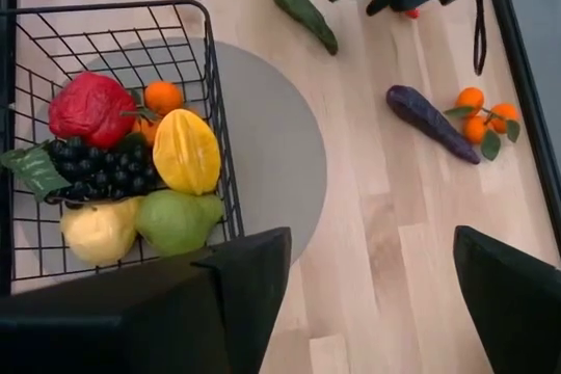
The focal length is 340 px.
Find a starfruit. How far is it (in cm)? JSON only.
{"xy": [187, 151], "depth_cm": 37.3}
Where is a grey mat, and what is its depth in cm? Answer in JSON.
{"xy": [281, 135], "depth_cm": 46.8}
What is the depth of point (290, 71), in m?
0.490
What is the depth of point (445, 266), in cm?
46.3
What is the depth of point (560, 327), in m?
0.063
